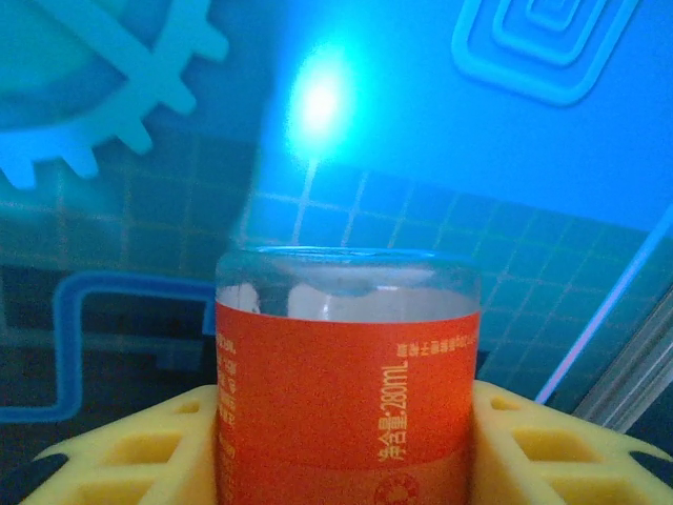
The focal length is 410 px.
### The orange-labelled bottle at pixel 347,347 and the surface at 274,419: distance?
1.7 cm

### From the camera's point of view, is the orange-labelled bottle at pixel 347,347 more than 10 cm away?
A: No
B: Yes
A

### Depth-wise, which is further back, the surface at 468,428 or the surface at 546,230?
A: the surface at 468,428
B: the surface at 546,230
B

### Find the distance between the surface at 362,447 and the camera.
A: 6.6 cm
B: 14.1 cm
A

